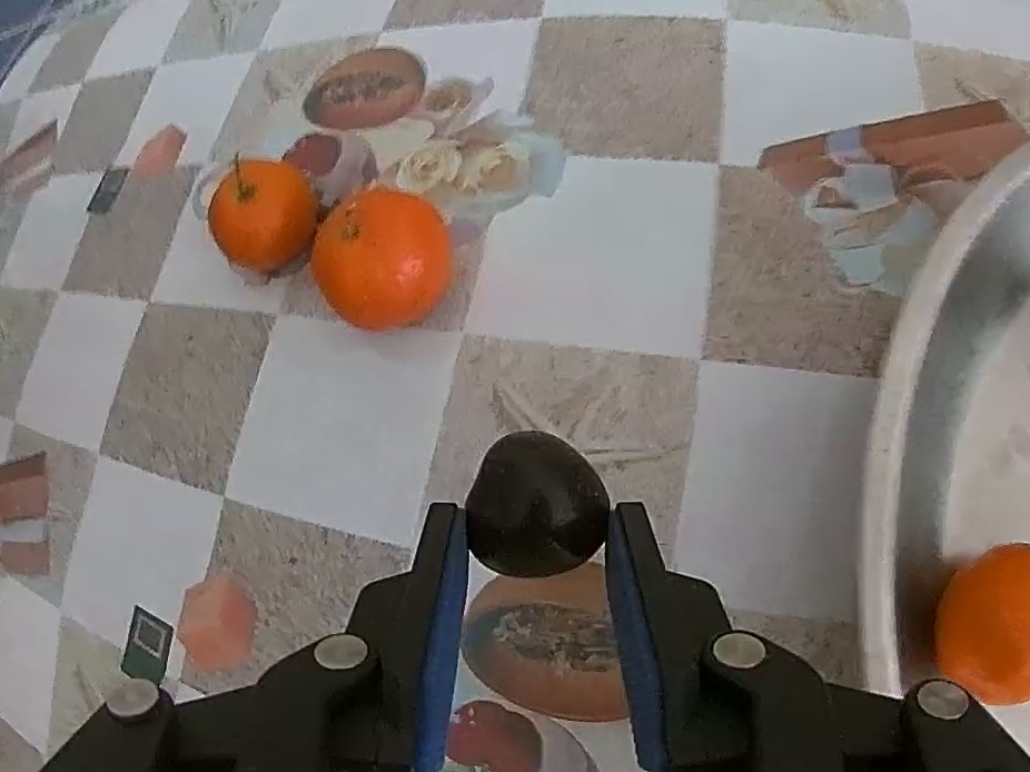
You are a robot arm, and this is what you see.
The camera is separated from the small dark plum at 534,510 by 5 inches.
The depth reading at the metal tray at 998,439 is 6 inches.
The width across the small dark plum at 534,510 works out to 1 inch.
